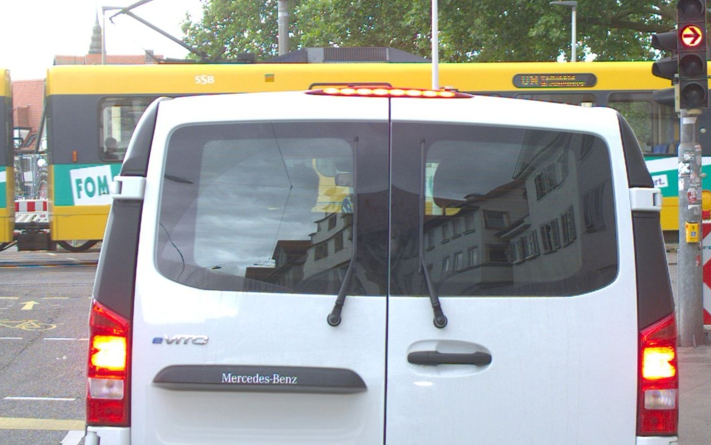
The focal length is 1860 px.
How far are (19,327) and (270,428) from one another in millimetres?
14373

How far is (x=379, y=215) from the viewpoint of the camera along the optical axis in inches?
214

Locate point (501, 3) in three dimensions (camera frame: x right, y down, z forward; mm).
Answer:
(3480, -5162, 44283)

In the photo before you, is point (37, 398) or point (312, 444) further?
point (37, 398)

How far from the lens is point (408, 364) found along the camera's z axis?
17.8ft

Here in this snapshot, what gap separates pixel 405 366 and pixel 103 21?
93.2 feet

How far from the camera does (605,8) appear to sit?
49631mm

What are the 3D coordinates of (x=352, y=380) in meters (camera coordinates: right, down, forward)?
(-0.01, 0.46, 5.44)

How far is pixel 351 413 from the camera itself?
17.7ft

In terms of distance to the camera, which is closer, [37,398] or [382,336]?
[382,336]

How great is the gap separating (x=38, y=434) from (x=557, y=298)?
268 inches

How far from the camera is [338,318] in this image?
5433mm

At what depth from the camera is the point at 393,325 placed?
5.42 meters

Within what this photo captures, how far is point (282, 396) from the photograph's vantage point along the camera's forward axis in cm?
543

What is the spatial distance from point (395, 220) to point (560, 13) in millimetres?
37368

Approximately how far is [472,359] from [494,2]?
39.6 metres

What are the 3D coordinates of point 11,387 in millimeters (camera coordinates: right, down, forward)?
(-2615, 1241, 14099)

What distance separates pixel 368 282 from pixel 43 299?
1870cm

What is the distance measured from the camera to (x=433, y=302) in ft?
17.5

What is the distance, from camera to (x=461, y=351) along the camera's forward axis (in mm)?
5439
